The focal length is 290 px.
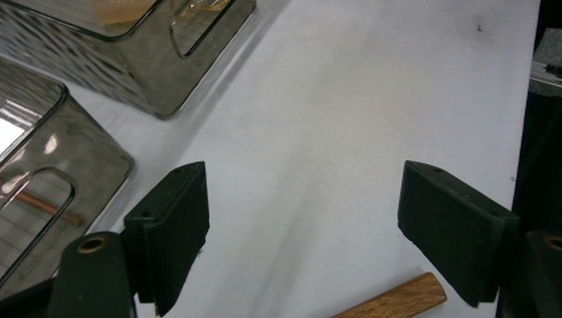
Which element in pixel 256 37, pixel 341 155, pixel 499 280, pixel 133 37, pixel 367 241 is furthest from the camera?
pixel 256 37

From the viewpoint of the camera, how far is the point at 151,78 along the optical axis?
7.18 inches

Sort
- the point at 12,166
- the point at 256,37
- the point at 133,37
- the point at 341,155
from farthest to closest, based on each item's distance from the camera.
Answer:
the point at 256,37 → the point at 341,155 → the point at 133,37 → the point at 12,166

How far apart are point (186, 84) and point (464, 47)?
0.237 metres

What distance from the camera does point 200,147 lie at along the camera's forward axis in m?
0.207

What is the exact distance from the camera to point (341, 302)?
16.1 centimetres

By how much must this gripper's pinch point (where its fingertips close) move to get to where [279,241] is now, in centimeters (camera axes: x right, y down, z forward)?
(-1.1, 4.3, 6.3)

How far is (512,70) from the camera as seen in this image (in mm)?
236

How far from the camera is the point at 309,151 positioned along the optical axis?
0.671ft

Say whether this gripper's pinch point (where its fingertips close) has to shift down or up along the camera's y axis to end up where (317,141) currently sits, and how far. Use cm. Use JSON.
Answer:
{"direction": "up", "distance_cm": 2.1}

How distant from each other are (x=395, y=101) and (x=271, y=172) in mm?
113

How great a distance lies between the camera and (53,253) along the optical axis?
16.1 centimetres

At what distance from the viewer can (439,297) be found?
0.501 ft

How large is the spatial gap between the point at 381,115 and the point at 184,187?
17.7 centimetres

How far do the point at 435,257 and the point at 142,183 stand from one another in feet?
0.587

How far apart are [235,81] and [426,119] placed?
151 mm

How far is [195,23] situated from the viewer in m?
0.260

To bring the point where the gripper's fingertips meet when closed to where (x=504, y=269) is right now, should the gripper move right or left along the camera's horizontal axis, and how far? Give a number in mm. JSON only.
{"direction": "right", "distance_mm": 42}

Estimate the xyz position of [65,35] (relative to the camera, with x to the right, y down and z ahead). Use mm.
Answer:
(-125, -72, 166)

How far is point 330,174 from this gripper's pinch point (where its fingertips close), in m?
0.087

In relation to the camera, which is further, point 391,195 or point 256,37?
point 256,37

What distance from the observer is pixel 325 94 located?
227mm

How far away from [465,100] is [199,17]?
239mm

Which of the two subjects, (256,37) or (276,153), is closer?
(276,153)

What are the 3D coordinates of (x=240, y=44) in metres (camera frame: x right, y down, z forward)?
(-0.035, -0.101, 0.252)

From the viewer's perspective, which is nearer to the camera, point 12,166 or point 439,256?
point 439,256

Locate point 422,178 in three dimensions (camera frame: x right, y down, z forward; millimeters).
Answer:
(42, 6, 86)
